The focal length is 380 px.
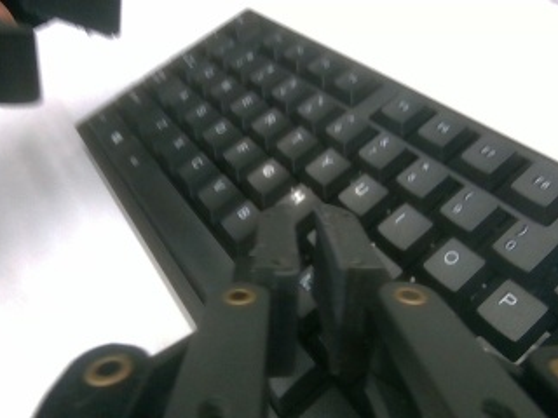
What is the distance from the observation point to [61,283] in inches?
6.62

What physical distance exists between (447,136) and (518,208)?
34 millimetres

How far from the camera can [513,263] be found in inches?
4.30

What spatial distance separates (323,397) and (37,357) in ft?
0.395

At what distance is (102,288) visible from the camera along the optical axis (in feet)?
0.531

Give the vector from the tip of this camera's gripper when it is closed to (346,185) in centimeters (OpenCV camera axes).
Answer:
(1.9, -1.7, 2.9)

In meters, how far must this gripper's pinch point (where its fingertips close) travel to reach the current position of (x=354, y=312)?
0.042

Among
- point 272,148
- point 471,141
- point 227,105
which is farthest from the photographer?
point 227,105

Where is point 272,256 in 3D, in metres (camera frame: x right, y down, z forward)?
(-0.001, 0.010, 0.076)

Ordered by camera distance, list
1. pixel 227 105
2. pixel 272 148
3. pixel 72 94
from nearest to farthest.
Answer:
pixel 272 148 < pixel 227 105 < pixel 72 94

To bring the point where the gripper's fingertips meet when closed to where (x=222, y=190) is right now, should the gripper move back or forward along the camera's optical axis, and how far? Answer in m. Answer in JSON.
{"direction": "forward", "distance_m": 0.038}

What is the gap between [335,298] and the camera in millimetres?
76

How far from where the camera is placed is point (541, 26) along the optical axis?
194 mm

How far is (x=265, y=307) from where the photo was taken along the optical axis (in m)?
0.064

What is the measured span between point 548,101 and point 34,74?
0.642 ft

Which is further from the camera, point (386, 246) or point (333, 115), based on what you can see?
point (333, 115)

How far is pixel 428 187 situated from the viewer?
12.9cm

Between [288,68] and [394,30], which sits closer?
[288,68]

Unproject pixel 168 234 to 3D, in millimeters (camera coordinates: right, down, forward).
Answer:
(-44, 10, 148)

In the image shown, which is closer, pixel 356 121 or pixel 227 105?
pixel 356 121

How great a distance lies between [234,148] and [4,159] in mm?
169

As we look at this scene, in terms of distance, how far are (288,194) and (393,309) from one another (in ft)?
0.266

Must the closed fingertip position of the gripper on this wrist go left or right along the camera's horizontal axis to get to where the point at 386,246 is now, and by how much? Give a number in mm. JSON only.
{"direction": "right", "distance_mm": 29}

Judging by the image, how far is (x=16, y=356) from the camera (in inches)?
6.01

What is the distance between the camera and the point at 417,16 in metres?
0.221

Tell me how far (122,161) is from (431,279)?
144 mm

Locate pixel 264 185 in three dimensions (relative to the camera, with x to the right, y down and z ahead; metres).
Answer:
(-0.006, -0.009, 0.146)
